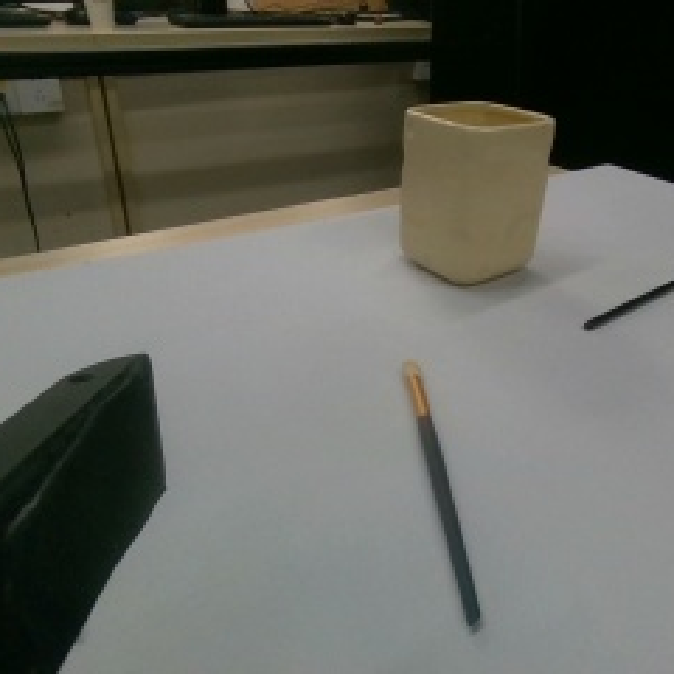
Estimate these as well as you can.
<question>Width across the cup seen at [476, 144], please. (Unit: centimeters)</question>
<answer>9.8 cm</answer>
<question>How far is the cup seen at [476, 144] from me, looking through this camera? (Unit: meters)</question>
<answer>0.378 m</answer>
